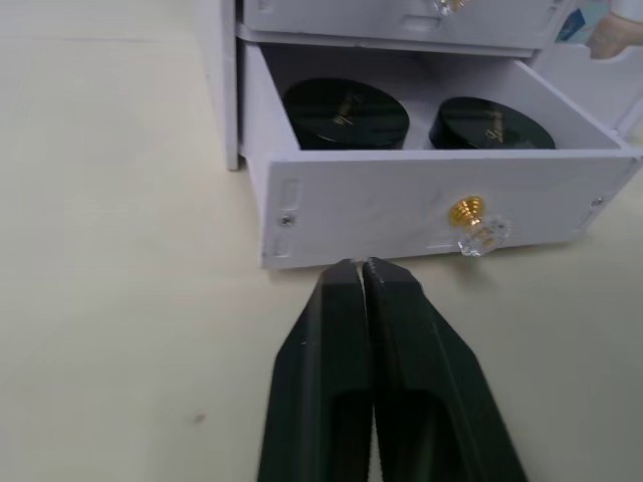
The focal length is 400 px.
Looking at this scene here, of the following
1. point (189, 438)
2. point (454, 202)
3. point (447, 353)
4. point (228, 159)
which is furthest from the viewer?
point (228, 159)

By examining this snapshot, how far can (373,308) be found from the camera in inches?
2.87

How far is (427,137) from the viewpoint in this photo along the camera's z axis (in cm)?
19.7

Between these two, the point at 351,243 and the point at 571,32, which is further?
the point at 571,32

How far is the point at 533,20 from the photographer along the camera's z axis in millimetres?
185

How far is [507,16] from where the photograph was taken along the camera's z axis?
0.178 metres

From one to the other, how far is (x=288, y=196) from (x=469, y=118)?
95mm

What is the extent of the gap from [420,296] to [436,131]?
113 mm

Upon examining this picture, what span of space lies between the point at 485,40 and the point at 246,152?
0.403ft

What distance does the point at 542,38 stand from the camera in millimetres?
195

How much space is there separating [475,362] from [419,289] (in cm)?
1.7

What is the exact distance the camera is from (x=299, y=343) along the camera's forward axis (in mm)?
67

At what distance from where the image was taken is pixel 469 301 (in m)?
0.154

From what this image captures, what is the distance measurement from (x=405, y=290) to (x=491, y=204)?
0.280ft

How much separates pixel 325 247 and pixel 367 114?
0.194 ft

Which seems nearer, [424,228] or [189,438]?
[189,438]

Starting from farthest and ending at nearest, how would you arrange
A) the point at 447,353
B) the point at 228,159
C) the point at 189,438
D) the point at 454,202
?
the point at 228,159
the point at 454,202
the point at 189,438
the point at 447,353

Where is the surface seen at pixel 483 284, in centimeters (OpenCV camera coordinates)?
(6.6, 2.0, 16.2)

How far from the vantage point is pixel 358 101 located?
16.5 cm

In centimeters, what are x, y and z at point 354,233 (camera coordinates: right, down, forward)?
(1.0, -0.1, 13.6)

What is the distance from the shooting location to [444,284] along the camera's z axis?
0.159 meters

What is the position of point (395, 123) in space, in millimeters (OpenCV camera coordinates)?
(29, -45, 158)
